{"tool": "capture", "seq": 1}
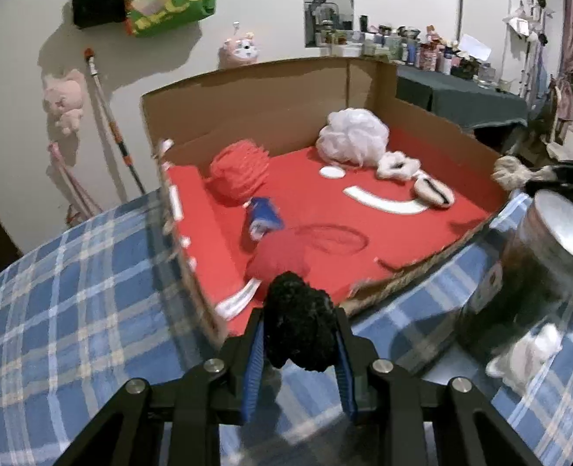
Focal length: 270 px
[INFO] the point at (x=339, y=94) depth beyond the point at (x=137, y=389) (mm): 297
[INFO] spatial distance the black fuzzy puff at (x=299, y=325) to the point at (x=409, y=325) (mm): 132
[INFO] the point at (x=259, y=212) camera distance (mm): 238
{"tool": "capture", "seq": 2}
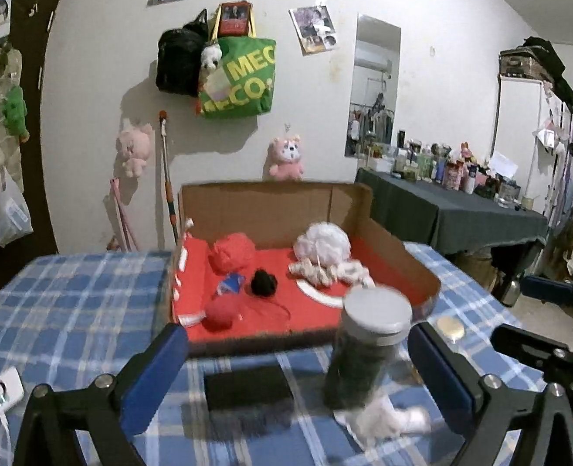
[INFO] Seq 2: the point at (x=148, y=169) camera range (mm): 1206
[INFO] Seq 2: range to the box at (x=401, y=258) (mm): 414
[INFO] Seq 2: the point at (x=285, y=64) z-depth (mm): 1154
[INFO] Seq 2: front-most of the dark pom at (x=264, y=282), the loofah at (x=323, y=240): dark pom
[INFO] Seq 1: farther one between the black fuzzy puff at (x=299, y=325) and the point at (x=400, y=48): point at (x=400, y=48)
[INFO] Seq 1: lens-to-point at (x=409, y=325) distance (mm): 183
